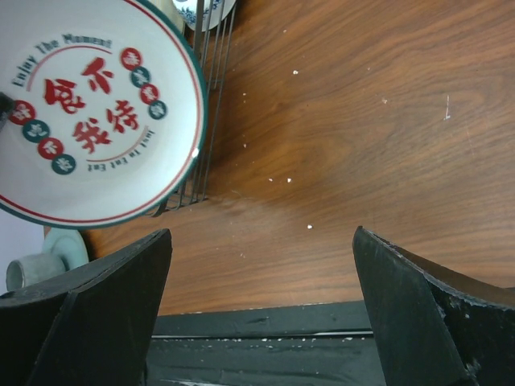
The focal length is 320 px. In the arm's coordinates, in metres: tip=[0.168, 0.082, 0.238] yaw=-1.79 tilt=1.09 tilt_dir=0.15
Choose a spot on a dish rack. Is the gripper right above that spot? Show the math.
Dish rack: pixel (212, 44)
Where the gripper would land: (383, 232)
Error right in the picture ≈ -0.238 m
Error up in the picture ≈ 0.284 m
Picture right, in the arm's axes = (cos(yaw), sin(yaw)) = (cos(-1.79), sin(-1.79)) = (-0.217, -0.976)
Picture up, in the arm's axes = (-sin(yaw), cos(yaw)) = (0.976, -0.217)
Move = error right × picture right + error up × picture up = -0.238 × (-0.217, -0.976) + 0.284 × (0.976, -0.217) = (0.329, 0.171) m
Goal = tip + move = (0.168, 0.082) + (0.329, 0.171) = (0.497, 0.253) m
Distance to move = √(0.329² + 0.171²) = 0.371 m
Lined up (within 0.02 m)? 0.371 ≥ 0.02, so no
